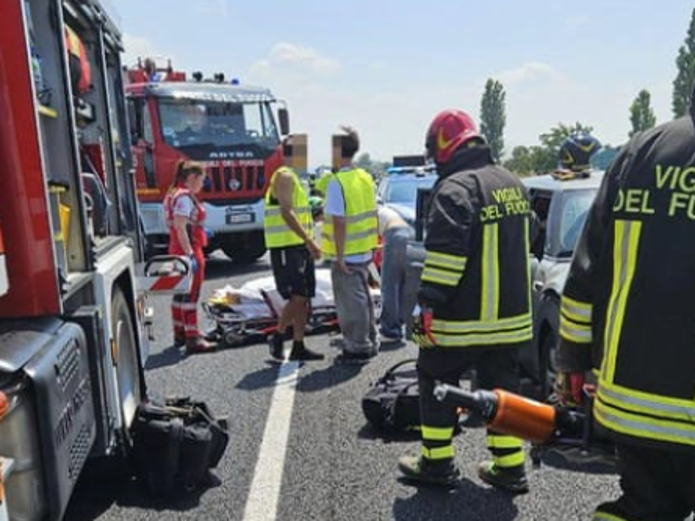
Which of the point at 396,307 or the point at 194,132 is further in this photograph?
the point at 194,132

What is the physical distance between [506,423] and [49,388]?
143 cm

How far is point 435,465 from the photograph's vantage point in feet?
13.2

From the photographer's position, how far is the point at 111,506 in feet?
13.0

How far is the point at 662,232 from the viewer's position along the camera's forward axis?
2161mm

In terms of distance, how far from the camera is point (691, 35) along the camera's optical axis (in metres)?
50.1

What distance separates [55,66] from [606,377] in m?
2.51

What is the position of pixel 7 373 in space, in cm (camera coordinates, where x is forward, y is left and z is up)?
(239, 101, -34)

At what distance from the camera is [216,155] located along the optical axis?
1349 cm

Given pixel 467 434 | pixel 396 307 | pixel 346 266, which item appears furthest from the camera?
pixel 396 307

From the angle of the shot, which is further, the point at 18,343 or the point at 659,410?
the point at 18,343

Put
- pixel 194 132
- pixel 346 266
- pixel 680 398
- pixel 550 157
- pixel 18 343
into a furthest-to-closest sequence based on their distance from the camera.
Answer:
1. pixel 550 157
2. pixel 194 132
3. pixel 346 266
4. pixel 18 343
5. pixel 680 398

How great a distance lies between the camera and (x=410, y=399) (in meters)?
4.87

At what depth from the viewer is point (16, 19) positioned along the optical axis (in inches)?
108

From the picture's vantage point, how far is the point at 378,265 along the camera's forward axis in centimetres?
1054

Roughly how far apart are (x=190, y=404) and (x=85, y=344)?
4.91 ft

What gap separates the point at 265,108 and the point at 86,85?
989 cm

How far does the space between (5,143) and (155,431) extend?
1728 millimetres

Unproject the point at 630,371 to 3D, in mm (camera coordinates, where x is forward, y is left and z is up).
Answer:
(2244, -817, -321)

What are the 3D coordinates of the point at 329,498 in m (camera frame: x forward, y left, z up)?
(3.95, 0.09, -1.20)

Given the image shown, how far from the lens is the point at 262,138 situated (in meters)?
13.9

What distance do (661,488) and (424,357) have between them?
6.30 ft

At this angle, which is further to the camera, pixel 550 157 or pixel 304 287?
pixel 550 157
